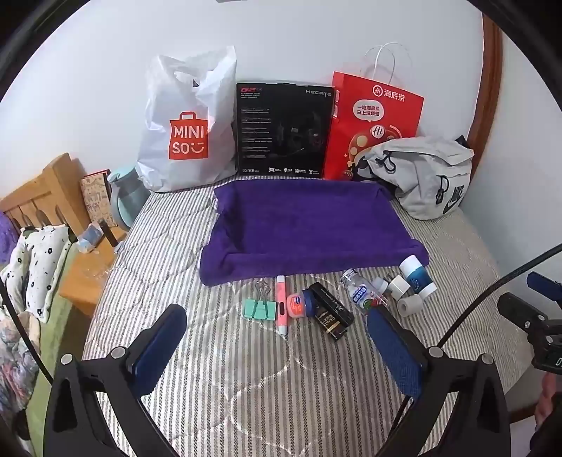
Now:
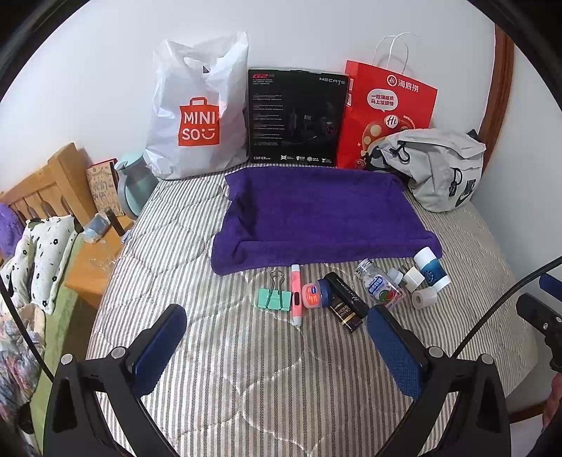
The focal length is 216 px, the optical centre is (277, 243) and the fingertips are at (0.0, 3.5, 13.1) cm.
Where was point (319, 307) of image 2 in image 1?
[304, 316]
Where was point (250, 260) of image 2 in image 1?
[237, 272]
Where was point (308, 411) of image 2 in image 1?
[294, 417]
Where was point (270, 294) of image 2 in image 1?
[256, 304]
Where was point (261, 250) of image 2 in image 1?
[248, 262]
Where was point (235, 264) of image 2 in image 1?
[222, 275]
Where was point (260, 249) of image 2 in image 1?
[247, 261]
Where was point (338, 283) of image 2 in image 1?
[322, 293]
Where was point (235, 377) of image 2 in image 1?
[223, 384]
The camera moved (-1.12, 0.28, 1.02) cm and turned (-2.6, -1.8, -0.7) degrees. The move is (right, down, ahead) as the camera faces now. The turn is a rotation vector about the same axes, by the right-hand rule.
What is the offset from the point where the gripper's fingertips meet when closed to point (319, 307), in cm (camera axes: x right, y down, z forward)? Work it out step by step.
Match in image 1: (304, 316)
Lens distortion: small
With the camera's turn undone = (304, 316) rotated by (2.6, 1.8, 0.7) degrees = (310, 306)
Shift in x = 310 − 319 = -9 px, too small to triangulate
Estimated depth ≈ 25.8 cm
Right of the camera ≈ 5.2 cm
Down from the camera ≈ 7.9 cm
From the fingertips = (right, down, depth) − fingertips = (5.2, 7.9, 25.8) − (0.0, 3.5, 13.1) = (5.2, 4.4, 12.7) cm
Between the fingers? no
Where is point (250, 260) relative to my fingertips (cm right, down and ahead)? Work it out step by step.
Match in image 1: (237, 272)
Lens distortion: small
With the camera's turn undone = (237, 272) rotated by (2.6, 1.8, 0.7) degrees = (244, 262)
Shift in x = 244 − 250 = -6 px, too small to triangulate
Estimated depth ≈ 30.5 cm
Right of the camera = (x − centre x) × depth ÷ focal length = (250 − 277) × 30.5 ÷ 216 = -3.8 cm
Down from the camera = (y − centre y) × depth ÷ focal length = (260 − 243) × 30.5 ÷ 216 = 2.4 cm
From the fingertips = (right, down, depth) − fingertips = (-3.8, 2.4, 30.5) − (0.0, 3.5, 13.1) = (-3.8, -1.1, 17.4) cm
Between the fingers? no
